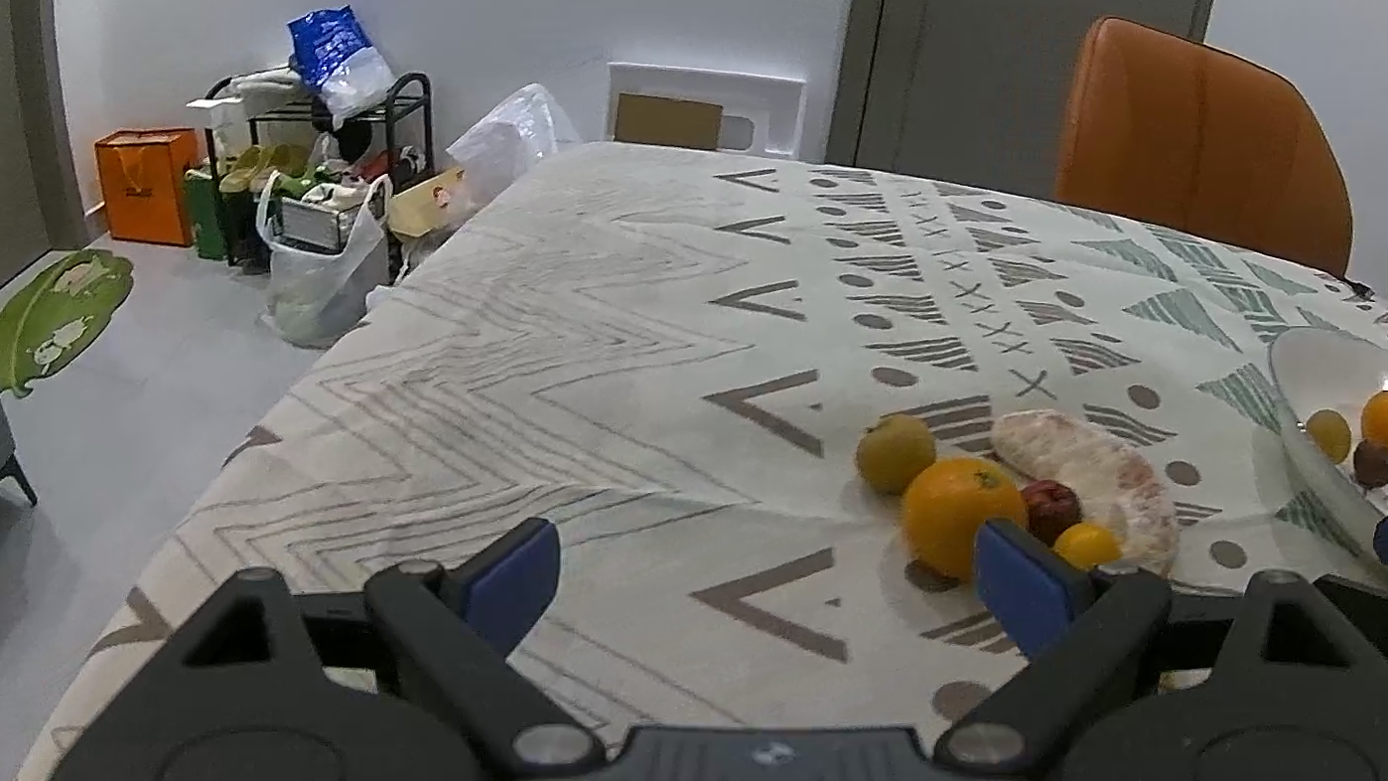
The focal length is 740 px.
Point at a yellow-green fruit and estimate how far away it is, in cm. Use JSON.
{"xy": [896, 449], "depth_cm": 24.1}
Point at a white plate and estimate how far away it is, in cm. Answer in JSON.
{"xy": [1348, 377], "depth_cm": 32.3}
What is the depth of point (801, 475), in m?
0.248
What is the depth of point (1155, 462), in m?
0.279
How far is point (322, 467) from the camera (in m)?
0.212
